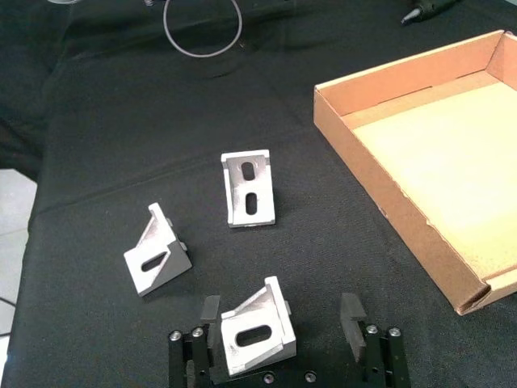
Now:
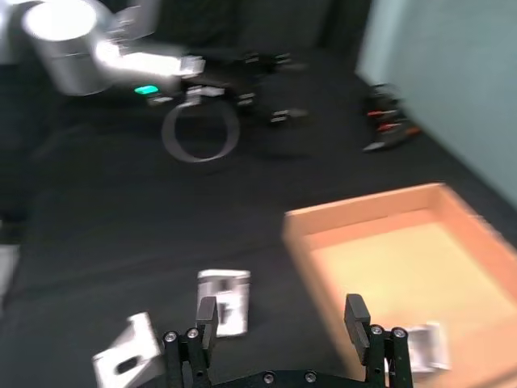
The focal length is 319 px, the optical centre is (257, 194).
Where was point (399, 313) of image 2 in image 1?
[461, 182]
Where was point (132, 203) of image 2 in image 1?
[145, 115]
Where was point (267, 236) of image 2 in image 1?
[295, 125]
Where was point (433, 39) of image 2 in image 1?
out of view
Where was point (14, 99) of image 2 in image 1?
[28, 60]
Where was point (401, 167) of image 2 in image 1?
[449, 33]
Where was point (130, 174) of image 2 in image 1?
[139, 89]
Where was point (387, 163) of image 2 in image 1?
[431, 32]
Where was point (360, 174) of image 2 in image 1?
[398, 48]
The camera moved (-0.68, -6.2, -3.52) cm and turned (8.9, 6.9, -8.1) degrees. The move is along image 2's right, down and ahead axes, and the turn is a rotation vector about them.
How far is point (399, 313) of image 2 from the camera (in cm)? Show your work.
In image 1: (461, 182)
Lens distortion: small
Corrected for the turn = (461, 182) rotated by (-8.9, -6.9, 8.1) degrees = (409, 256)
Parallax in y = 256 − 313 = -57 px
Pixels from centre = 256 − 194 = 62 px
Depth = (focal length × move down − pixels from centre × move ahead) ÷ parallax = (319 × (-6.2) − 62 × (-3.52)) ÷ (-57) = (-1977.8 − (-218.24)) ÷ (-57) = -1759.56 ÷ (-57) = 30.9 cm
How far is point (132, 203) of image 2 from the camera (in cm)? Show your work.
In image 1: (145, 115)
Lens distortion: small
Corrected for the turn = (145, 115) rotated by (-8.9, -6.9, 8.1) degrees = (113, 146)
Parallax in y = 146 − 203 = -57 px
Pixels from centre = 146 − 194 = -48 px
Depth = (focal length × move down − pixels from centre × move ahead) ÷ parallax = (319 × (-6.2) − (-48) × (-3.52)) ÷ (-57) = (-1977.8 − 168.96) ÷ (-57) = -2146.76 ÷ (-57) = 37.7 cm
